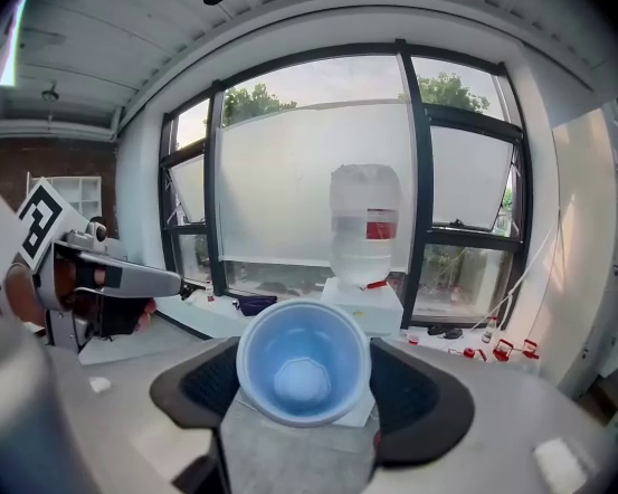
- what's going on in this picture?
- a gripper with black fingers is holding a cup in front of a big window, with a large water bottle on a dispenser behind it and another person's hand or device off to the left.
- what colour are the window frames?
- the window frames are black or very dark grey.
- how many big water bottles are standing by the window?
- just one
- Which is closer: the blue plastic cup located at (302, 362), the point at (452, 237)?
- Looking at the blue plastic cup located at (302, 362) and the point at (452, 237), the camera sits closer to the blue plastic cup located at (302, 362).
